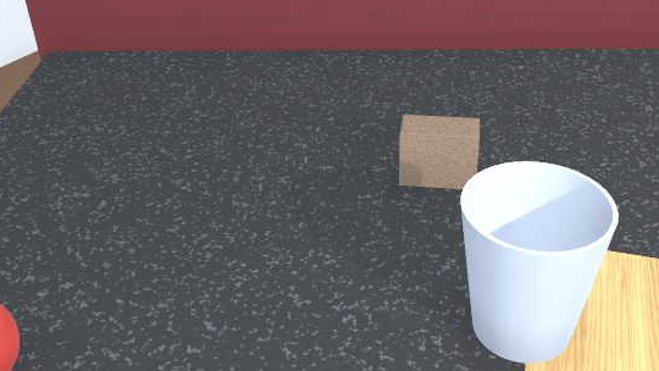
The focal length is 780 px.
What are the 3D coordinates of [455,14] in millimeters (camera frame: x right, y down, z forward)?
(135, -183, 819)

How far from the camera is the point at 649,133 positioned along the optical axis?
69.4 cm

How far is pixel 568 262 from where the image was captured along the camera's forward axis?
0.424m

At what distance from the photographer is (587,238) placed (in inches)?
18.93

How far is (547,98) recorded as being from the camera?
75.1 centimetres

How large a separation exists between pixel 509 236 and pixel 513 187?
0.036 metres

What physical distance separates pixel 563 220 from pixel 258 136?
1.025 feet

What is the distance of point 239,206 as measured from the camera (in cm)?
62.8

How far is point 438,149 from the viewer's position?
61.6cm

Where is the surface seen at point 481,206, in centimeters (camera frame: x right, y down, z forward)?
(9.6, 1.3, 49.1)

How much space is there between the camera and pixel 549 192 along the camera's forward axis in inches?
19.44

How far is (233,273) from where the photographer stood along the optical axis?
22.22 inches

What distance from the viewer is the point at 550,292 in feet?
1.445

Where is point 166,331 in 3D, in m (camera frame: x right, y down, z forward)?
(-0.107, 0.096, 0.522)

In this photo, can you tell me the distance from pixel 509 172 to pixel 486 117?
0.799 ft
